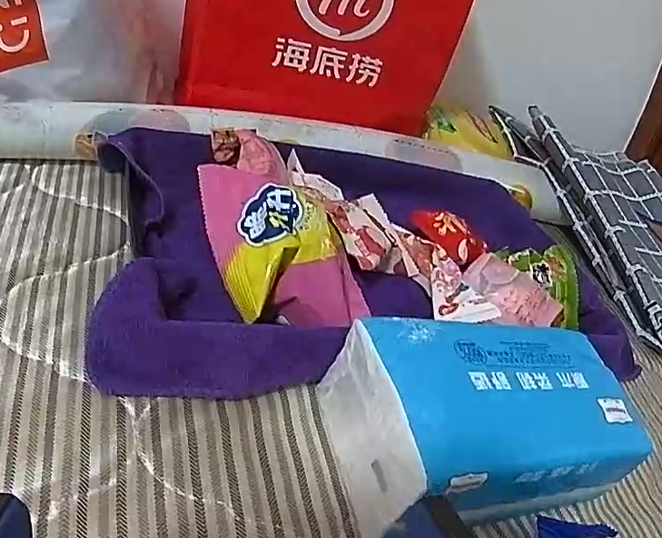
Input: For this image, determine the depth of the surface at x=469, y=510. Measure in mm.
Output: approximately 217 mm
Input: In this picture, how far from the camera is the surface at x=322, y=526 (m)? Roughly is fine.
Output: approximately 0.22 m
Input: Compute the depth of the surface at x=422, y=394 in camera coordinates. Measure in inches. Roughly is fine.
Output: approximately 8 in
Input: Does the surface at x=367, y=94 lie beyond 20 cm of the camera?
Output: yes
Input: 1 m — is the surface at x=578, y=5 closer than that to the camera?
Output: yes
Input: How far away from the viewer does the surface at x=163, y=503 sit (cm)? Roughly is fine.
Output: approximately 20 cm
